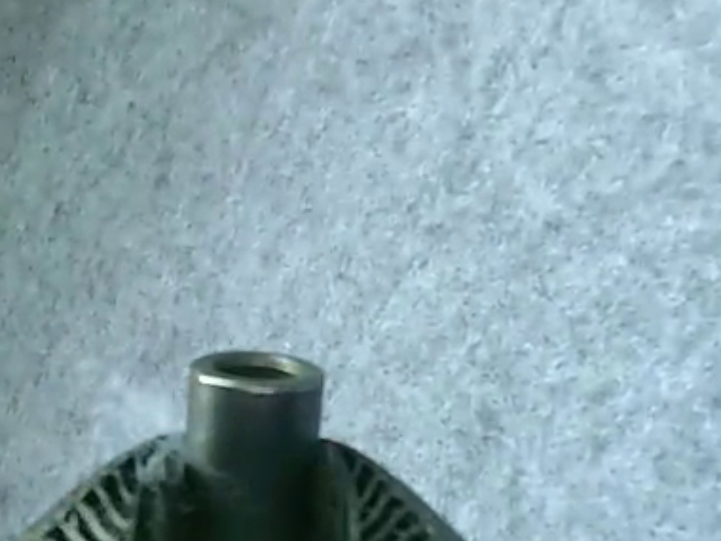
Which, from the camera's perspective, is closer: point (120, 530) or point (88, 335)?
point (120, 530)

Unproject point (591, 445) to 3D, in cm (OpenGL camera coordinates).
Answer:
(4.5, -3.5, -17.2)

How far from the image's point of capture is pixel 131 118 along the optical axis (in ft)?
0.938

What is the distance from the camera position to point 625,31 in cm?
19.6

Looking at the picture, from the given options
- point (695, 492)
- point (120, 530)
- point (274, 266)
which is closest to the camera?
point (120, 530)

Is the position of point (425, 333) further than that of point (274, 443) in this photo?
Yes

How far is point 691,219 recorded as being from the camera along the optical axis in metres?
0.176

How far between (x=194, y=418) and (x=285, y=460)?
0.043ft

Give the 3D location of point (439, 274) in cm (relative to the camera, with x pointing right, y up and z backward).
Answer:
(1.8, -0.1, -20.3)

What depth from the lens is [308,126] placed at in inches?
9.47

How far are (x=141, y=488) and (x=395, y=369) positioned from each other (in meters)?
0.101

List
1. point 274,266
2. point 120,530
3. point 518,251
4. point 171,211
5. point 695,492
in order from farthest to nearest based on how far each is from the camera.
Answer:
point 171,211
point 274,266
point 518,251
point 695,492
point 120,530

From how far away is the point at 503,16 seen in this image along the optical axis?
8.48 inches

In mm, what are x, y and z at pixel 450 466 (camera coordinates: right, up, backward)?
(19, -42, -186)

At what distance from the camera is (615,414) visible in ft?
0.563

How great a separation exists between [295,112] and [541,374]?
0.352 feet

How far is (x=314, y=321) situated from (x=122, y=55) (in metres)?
0.140

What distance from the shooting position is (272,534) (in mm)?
112

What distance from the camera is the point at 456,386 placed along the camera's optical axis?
0.628ft

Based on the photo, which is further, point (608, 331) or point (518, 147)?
point (518, 147)

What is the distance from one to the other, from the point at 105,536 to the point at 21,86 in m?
0.277

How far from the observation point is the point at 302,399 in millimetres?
110
